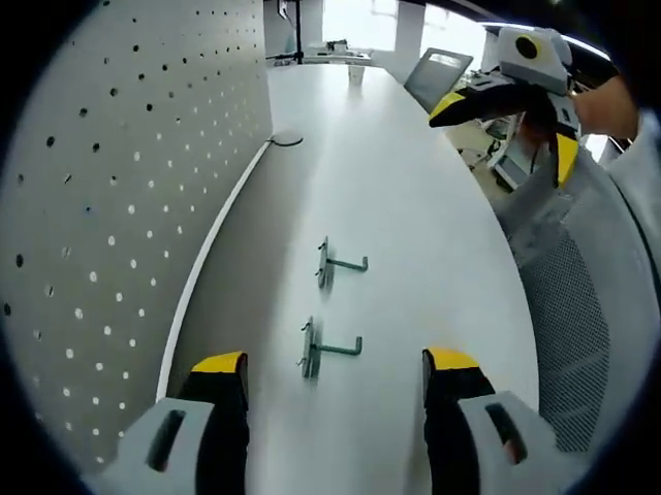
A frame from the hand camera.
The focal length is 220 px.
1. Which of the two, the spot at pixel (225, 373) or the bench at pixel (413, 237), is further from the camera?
The bench at pixel (413, 237), by depth.
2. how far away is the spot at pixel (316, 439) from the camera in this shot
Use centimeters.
The spot at pixel (316, 439) sits about 11 centimeters away.
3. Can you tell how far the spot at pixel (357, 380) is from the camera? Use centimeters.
The camera is 14 centimeters from the spot at pixel (357, 380).
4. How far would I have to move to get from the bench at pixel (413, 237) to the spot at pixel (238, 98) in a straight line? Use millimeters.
Roughly 262 millimeters in a straight line.
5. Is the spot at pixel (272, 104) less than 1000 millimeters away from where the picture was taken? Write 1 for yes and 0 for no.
1
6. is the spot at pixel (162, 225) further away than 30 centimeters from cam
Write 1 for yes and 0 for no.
0
